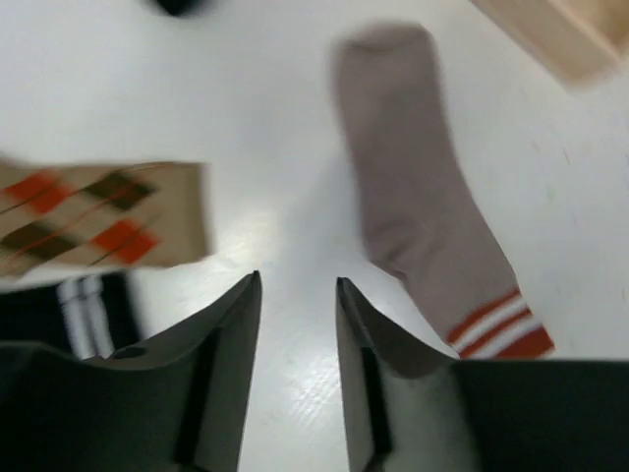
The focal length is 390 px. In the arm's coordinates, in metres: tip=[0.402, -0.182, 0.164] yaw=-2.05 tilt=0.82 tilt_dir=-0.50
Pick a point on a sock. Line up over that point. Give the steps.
Sock: at (427, 233)
Where the gripper would land: (303, 248)
Error right in the image ~ 0.098 m
Error up in the image ~ 0.014 m
Image right, in the arm's axes = (cos(yaw), sin(yaw)) = (cos(-2.05), sin(-2.05)) = (-0.461, -0.887)
Image up, in the arm's axes = (-sin(yaw), cos(yaw)) = (0.887, -0.461)
Move = error right * image right + error up * image up = 0.098 * (-0.461, -0.887) + 0.014 * (0.887, -0.461) = (-0.033, -0.093) m
New position = tip + move = (0.402, -0.182) + (-0.033, -0.093) = (0.369, -0.275) m
Length of the move = sqrt((-0.033)**2 + (-0.093)**2) = 0.099 m
Lined up before moving (within 0.02 m)? 0.099 >= 0.02, so no
